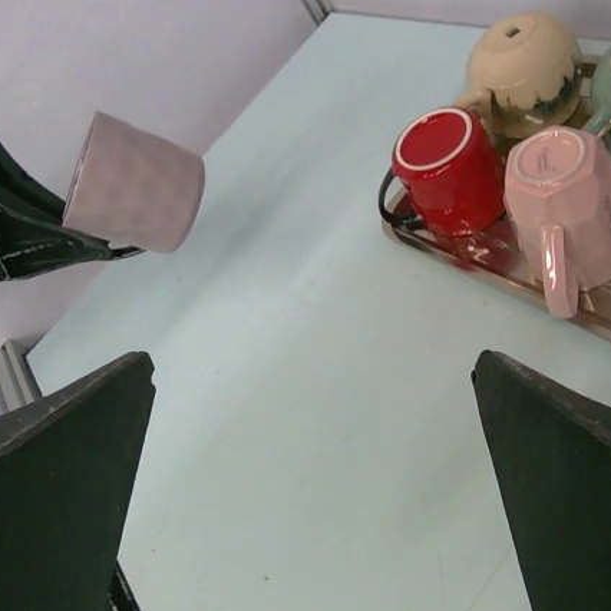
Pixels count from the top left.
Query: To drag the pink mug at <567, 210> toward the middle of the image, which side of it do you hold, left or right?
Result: left
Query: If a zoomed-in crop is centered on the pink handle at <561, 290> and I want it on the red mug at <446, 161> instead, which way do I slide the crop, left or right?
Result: left
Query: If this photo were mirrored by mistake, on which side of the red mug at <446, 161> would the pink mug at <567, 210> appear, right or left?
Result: left
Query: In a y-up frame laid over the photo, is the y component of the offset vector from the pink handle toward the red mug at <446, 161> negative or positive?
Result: positive
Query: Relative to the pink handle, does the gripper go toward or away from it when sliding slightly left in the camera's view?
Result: away from
